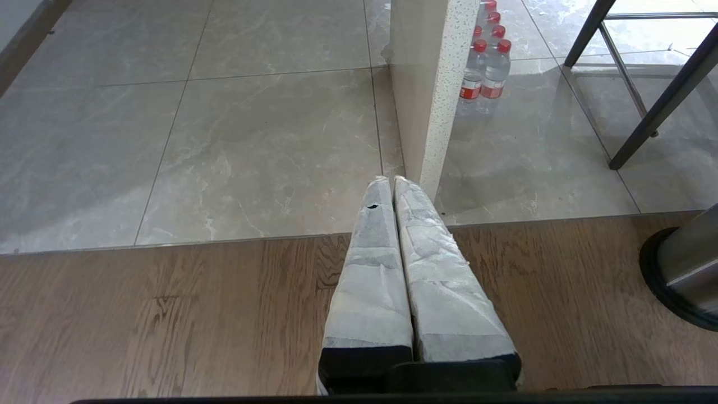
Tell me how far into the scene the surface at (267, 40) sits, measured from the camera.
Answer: 1317 millimeters
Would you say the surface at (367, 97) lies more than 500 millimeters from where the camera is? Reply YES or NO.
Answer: YES
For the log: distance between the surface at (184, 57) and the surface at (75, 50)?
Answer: 423 millimeters
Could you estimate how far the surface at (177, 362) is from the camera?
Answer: 726 millimeters
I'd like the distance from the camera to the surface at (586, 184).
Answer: 930 millimeters
